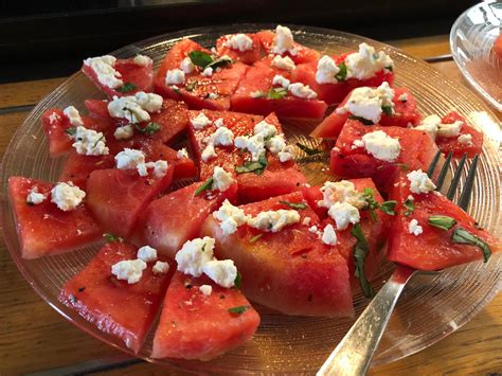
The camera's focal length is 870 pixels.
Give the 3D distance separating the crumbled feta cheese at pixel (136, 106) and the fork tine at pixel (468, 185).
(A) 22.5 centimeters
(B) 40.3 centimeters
(A) 22.5 centimeters
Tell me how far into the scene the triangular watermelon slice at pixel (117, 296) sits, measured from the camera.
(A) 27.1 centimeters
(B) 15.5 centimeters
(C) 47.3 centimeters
(C) 47.3 centimeters
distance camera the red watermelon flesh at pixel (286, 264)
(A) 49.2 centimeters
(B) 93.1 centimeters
(A) 49.2 centimeters
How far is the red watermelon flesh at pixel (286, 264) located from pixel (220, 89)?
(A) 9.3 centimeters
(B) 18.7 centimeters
(B) 18.7 centimeters
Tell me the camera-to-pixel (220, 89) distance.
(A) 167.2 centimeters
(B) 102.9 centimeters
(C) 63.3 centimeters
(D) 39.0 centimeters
(C) 63.3 centimeters
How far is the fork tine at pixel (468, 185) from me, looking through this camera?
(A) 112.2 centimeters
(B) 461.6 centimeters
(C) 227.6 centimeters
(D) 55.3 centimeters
(D) 55.3 centimeters
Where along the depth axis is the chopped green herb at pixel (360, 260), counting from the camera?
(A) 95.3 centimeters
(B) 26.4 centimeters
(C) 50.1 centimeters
(C) 50.1 centimeters
